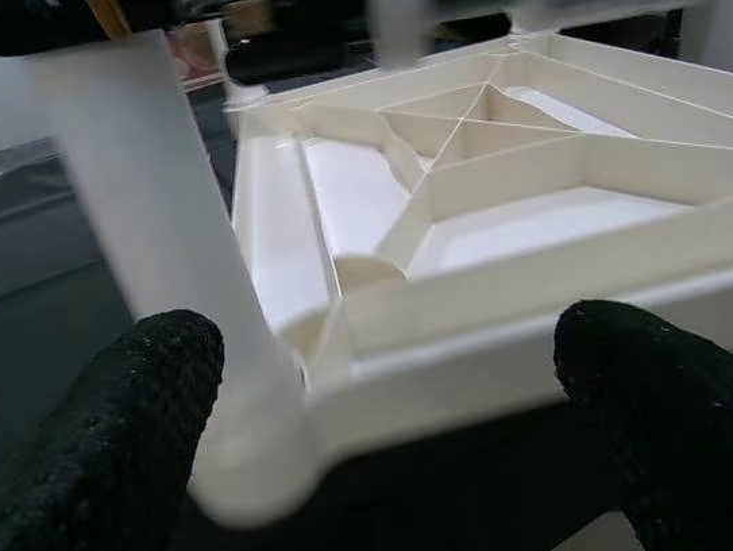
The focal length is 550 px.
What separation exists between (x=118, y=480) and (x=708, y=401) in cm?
7.1

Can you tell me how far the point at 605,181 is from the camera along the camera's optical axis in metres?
0.287

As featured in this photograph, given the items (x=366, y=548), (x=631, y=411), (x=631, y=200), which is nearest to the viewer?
(x=631, y=411)

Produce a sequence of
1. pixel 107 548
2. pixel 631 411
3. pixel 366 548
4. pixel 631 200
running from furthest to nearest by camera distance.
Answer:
pixel 631 200, pixel 366 548, pixel 631 411, pixel 107 548

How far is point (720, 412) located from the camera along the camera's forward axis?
0.066m

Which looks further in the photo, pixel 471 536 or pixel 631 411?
pixel 471 536

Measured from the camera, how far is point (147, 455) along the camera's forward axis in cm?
6.9

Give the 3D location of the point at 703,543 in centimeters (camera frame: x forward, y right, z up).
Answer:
(6.5, 4.0, -3.1)

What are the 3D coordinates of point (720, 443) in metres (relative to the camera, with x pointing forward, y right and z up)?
(0.065, 0.041, -0.020)

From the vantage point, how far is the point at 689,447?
6.8cm

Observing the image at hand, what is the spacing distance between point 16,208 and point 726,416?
655mm

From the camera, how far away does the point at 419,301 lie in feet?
0.628

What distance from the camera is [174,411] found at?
7.6cm

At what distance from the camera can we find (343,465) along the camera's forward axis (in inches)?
7.71

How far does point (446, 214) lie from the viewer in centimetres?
28.6

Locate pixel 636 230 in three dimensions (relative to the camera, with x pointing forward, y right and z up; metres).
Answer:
(0.186, 0.090, 0.015)

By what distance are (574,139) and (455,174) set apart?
0.069 metres

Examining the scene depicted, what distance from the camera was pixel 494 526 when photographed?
196mm

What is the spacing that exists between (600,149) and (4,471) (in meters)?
0.297

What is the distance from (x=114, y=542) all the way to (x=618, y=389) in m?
0.071

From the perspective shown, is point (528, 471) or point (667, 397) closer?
point (667, 397)

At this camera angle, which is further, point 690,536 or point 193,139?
point 193,139

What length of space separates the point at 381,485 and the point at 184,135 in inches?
5.25
